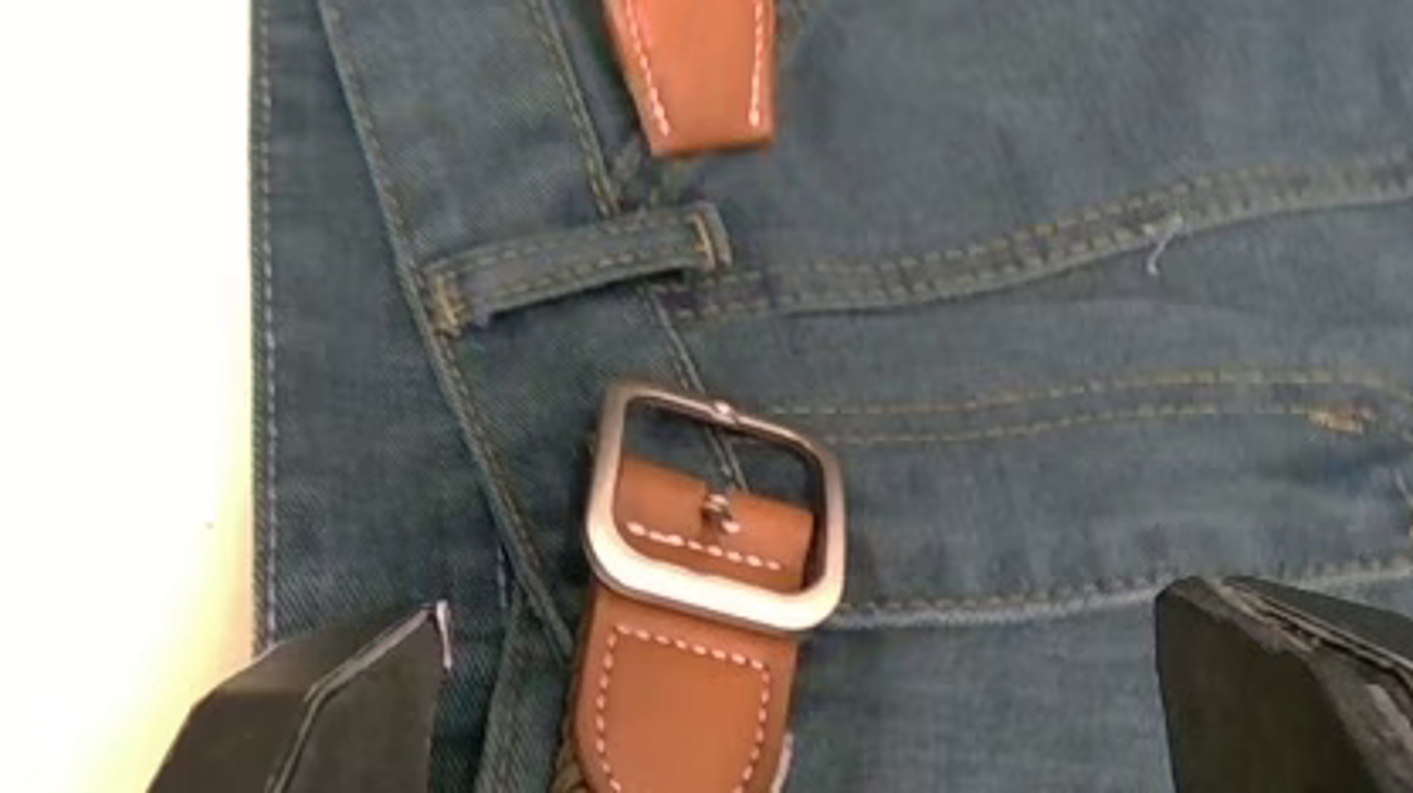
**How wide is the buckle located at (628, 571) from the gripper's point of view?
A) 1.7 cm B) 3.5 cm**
B) 3.5 cm

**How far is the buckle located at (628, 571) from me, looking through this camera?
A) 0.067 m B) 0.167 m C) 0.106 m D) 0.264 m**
B) 0.167 m

